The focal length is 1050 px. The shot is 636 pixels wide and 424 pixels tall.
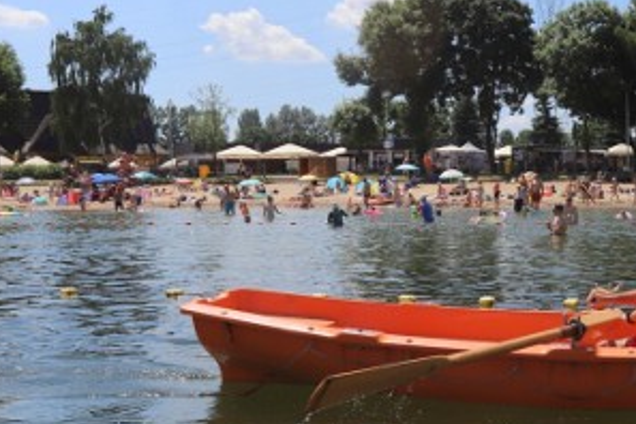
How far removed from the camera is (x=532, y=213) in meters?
48.2

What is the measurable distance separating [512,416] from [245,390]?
294cm

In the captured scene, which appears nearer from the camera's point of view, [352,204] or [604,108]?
[352,204]

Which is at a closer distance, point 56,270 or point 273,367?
point 273,367

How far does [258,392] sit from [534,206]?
40845 mm

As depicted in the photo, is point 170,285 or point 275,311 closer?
point 275,311

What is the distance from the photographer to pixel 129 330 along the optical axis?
50.9ft

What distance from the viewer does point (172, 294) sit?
19.0 meters

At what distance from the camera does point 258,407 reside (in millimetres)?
10333

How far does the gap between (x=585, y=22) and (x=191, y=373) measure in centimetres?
6228

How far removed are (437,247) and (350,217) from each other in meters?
18.8

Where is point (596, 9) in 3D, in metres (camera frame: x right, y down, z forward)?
(18.49, -13.54, 68.76)

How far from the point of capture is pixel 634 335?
33.8ft

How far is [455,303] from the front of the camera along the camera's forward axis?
1726 cm

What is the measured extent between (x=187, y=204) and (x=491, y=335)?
51.0 metres

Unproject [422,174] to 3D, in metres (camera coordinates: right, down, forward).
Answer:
(7.88, -2.82, 78.84)

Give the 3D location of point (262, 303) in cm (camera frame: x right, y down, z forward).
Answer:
(-62, 104, 1221)

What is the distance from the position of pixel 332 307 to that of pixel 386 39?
2739 inches

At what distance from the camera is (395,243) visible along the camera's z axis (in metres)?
32.7

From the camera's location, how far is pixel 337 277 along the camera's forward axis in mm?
22866

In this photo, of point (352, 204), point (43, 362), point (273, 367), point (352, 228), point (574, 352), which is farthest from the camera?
point (352, 204)

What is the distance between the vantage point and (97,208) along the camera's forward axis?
5989cm

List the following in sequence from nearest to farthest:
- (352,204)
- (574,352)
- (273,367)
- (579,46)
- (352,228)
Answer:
(574,352), (273,367), (352,228), (352,204), (579,46)
